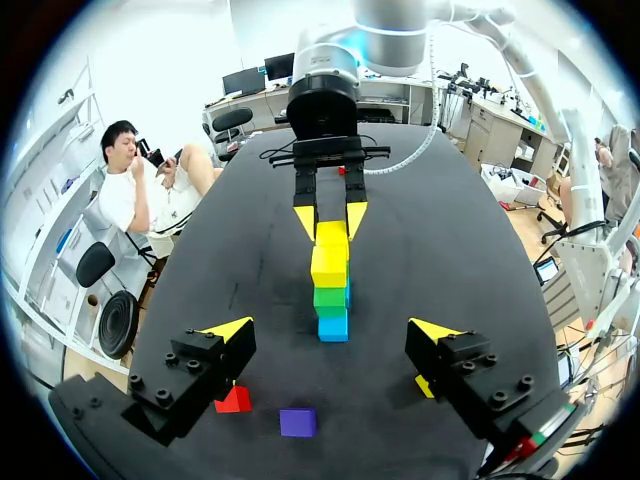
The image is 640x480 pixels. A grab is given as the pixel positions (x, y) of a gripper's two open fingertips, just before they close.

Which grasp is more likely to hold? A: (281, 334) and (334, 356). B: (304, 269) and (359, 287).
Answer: B

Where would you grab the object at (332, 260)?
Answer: [[304, 283], [355, 277]]

